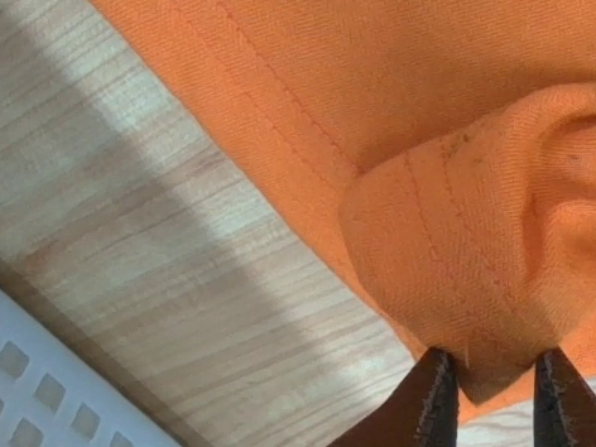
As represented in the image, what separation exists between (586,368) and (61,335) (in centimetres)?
12.6

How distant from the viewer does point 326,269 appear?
178 mm

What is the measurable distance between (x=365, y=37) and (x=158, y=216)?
0.213ft

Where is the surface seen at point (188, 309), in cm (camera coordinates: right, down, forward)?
(-2.3, 2.0, 19.8)

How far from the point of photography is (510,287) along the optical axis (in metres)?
0.13

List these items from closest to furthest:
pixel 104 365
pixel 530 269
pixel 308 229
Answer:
pixel 530 269 → pixel 308 229 → pixel 104 365

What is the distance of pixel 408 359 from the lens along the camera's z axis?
7.40 inches

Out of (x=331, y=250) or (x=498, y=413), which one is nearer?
(x=331, y=250)

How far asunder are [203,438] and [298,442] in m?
0.03

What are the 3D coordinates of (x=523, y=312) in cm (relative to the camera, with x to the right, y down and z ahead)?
(3.8, 1.5, 13.5)

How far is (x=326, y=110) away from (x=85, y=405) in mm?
93

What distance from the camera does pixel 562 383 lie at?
0.11 meters

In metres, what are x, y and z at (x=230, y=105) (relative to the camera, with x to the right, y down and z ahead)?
(-0.011, -0.021, 0.153)

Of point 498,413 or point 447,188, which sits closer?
point 447,188

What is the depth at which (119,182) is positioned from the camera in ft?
0.59

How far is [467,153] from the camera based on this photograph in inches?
5.28

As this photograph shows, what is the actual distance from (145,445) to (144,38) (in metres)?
0.10

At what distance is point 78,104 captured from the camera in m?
0.17

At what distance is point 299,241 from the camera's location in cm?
17.6

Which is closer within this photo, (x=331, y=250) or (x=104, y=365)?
(x=331, y=250)

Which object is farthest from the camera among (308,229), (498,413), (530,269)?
(498,413)

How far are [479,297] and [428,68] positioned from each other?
40mm

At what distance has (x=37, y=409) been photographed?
7.30 inches
